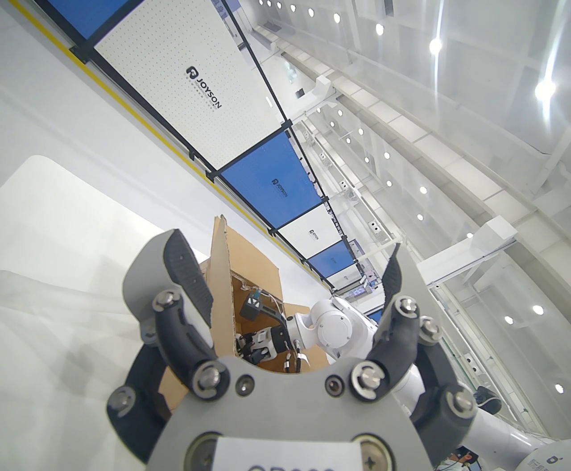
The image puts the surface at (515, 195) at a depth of 5.66 m.
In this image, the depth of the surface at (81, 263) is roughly 0.35 m.
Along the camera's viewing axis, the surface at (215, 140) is 2.25 m out.
